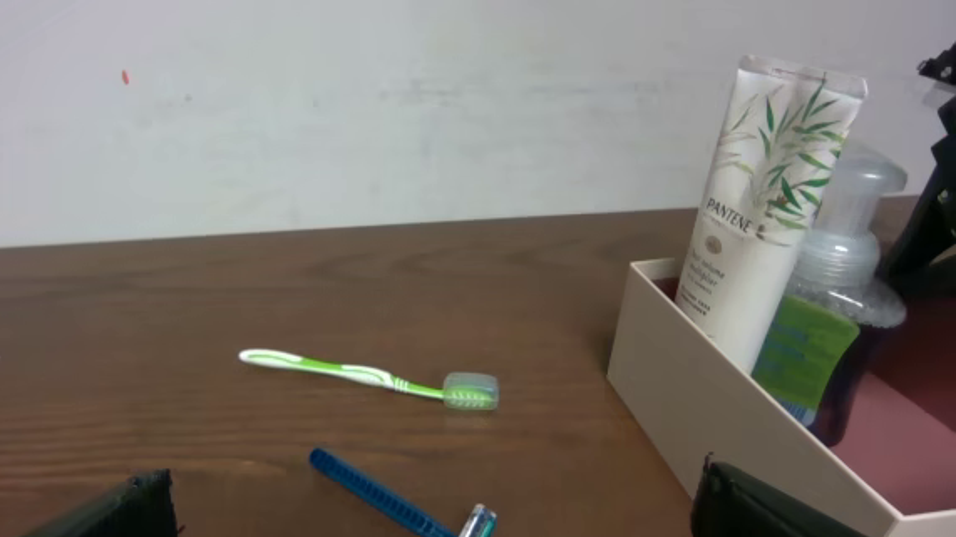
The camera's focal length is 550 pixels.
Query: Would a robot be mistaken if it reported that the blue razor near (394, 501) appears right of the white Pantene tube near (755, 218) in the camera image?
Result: yes
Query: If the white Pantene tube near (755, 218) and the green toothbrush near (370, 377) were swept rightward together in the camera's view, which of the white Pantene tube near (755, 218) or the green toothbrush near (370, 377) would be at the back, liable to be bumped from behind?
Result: the green toothbrush
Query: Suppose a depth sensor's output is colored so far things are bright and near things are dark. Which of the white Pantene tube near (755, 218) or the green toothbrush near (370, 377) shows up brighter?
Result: the green toothbrush
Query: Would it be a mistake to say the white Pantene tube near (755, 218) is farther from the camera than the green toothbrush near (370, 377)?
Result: yes
